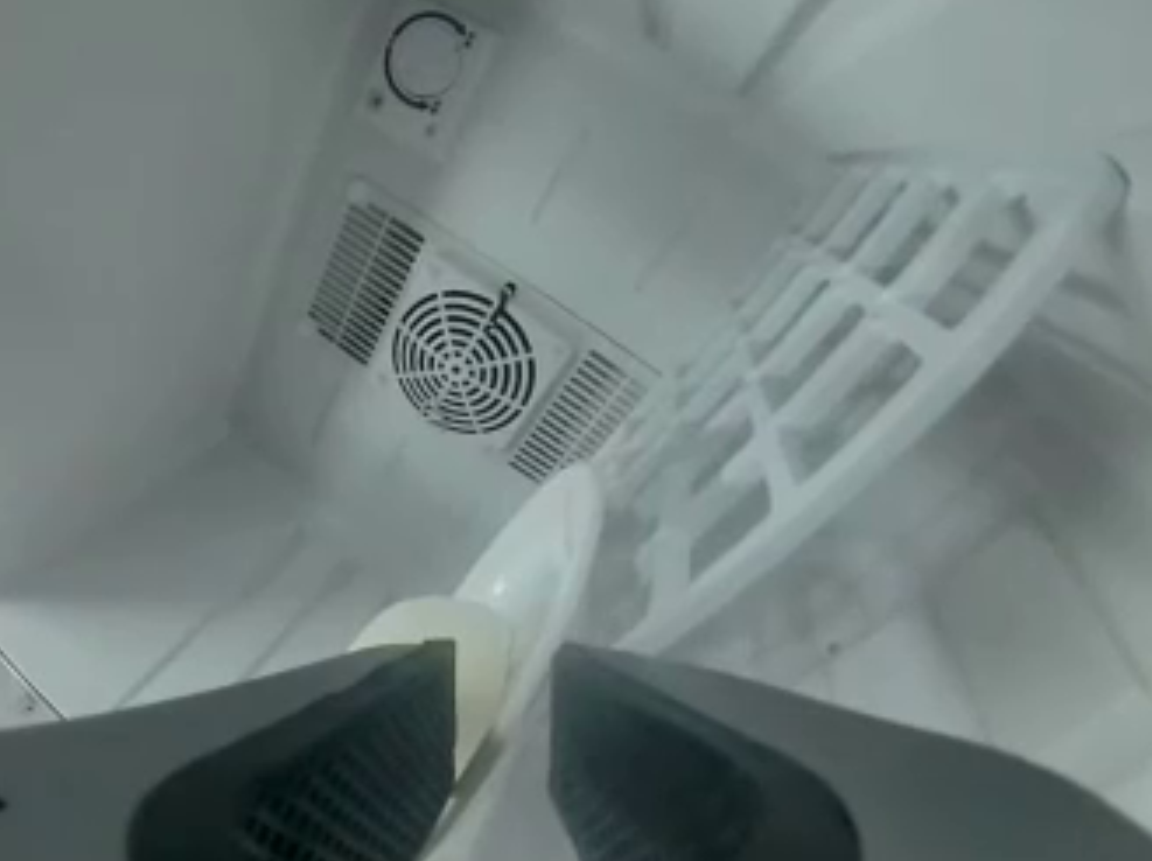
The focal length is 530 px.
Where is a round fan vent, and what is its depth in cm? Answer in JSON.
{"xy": [463, 362], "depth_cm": 27.0}
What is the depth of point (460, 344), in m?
0.268
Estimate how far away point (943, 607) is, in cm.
18.9
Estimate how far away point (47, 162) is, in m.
0.139
